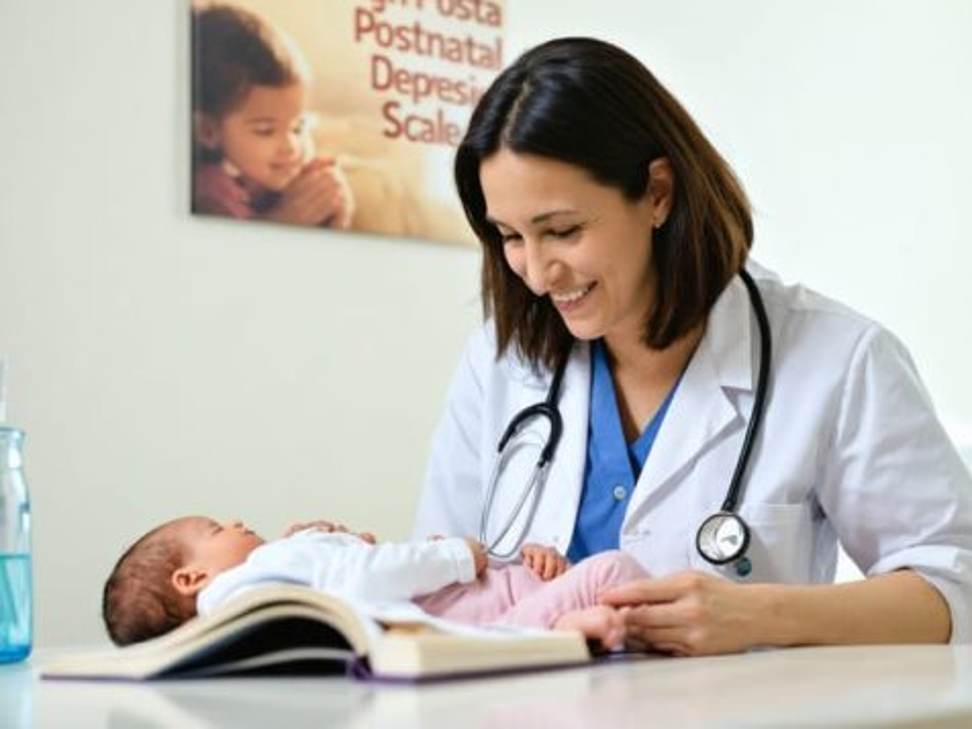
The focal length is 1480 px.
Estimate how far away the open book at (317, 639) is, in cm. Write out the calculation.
Opposite edges: (54, 660), (590, 660)
Physical span ≈ 35.1 cm
Span in the image = 590 - 54 = 536 px
Distance = focal length · physical span / span in the image = 1480 · 35.1 / 536 = 96.9 cm
